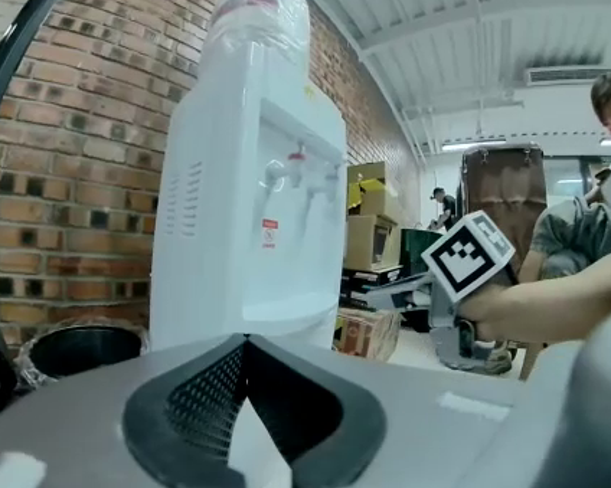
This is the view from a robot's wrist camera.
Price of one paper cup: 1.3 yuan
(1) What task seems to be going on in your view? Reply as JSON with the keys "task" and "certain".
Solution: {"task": "using a gripper near a water dispenser, exact goal unclear", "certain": false}
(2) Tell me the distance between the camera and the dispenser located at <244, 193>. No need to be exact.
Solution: approximately 24 cm
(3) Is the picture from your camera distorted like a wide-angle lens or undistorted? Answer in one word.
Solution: Distorted
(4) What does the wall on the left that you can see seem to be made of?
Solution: Bricks with mortar
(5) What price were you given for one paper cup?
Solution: One paper cup costs 1.3 yuan.
